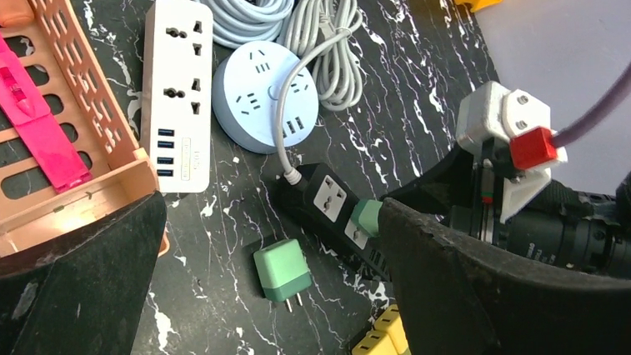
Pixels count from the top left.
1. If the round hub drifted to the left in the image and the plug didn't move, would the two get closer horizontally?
no
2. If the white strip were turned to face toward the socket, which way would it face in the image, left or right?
right
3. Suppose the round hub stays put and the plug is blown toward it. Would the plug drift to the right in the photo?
no
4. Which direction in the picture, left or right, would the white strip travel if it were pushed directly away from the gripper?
left
